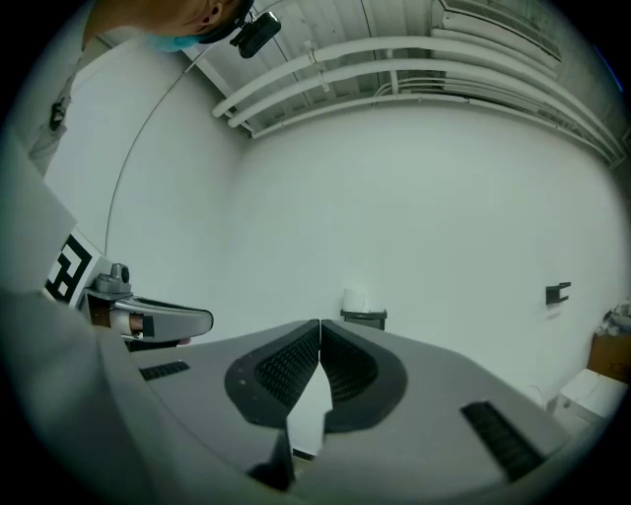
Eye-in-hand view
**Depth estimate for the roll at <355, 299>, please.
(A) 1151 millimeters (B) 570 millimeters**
(B)

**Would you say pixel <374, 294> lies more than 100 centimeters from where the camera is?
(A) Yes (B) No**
(B)

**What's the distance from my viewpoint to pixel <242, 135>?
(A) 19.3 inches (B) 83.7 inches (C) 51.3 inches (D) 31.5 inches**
(C)

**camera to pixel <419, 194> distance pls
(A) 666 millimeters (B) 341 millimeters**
(A)

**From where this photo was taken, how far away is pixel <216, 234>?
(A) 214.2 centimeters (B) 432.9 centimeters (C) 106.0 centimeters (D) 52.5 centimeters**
(C)

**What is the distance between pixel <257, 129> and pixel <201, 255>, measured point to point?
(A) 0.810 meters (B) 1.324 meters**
(B)

